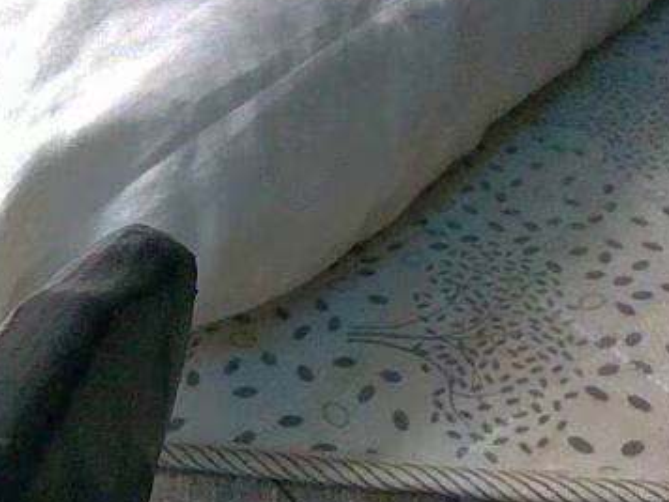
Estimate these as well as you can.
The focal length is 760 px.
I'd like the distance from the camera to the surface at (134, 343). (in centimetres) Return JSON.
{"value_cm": 8.1}

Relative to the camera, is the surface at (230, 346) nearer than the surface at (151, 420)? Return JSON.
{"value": false}

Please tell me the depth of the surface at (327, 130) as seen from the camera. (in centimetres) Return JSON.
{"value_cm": 24.3}

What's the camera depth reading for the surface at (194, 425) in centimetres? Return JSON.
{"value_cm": 28.2}

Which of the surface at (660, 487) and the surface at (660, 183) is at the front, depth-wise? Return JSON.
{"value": "surface at (660, 487)"}

